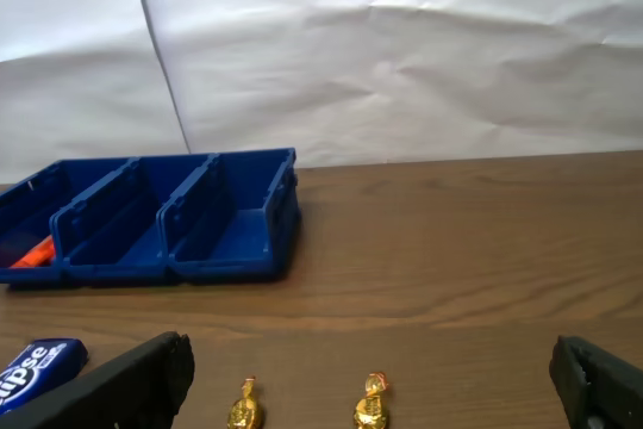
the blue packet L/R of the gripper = left
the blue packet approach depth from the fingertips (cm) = 12
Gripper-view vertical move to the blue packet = down
